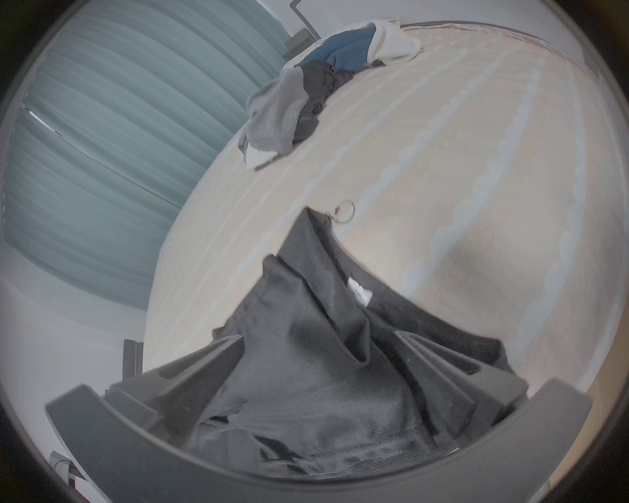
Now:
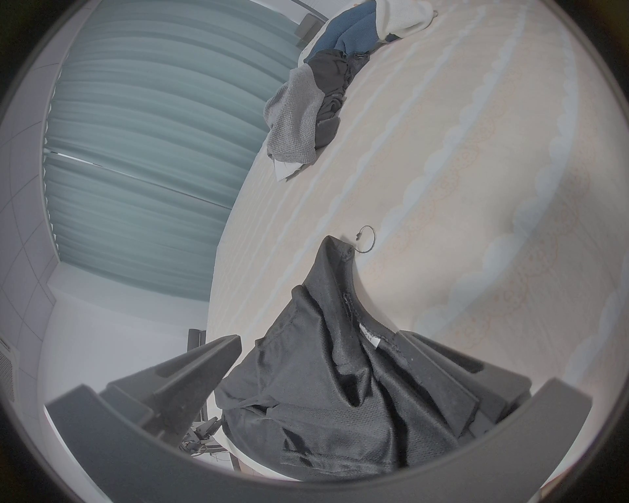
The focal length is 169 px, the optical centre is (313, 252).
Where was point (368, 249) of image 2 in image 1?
[347, 220]
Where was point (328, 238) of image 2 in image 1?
[307, 209]
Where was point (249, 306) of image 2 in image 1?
[200, 300]
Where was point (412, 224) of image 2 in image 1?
[389, 196]
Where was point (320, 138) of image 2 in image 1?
[299, 132]
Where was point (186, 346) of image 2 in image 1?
[121, 359]
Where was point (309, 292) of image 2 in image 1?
[285, 261]
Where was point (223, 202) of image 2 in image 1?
[174, 200]
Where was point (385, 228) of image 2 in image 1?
[363, 201]
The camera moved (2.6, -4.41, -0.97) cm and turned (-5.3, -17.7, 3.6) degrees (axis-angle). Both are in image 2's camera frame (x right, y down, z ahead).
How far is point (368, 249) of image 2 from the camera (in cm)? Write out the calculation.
Match in image 1: (347, 220)
Lens distortion: small
Corrected for the turn = (347, 220) rotated by (5.3, 17.7, -3.6) degrees = (406, 194)
Parallax in y = 194 - 249 = -55 px
Pixels from centre = 194 - 252 = -58 px
Depth = (focal length × move down - pixels from centre × move ahead) / parallax = (169 × (-4.41) - (-58) × (-0.97)) / (-55) = (-745.29 - 56.26) / (-55) = -801.55 / (-55) = 14.6 cm
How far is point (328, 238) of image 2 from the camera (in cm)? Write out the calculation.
Match in image 1: (307, 209)
Lens distortion: small
Corrected for the turn = (307, 209) rotated by (5.3, 17.7, -3.6) degrees = (358, 189)
Parallax in y = 189 - 238 = -49 px
Pixels from centre = 189 - 252 = -63 px
Depth = (focal length × move down - pixels from centre × move ahead) / parallax = (169 × (-4.41) - (-63) × (-0.97)) / (-49) = (-745.29 - 61.11) / (-49) = -806.4 / (-49) = 16.5 cm
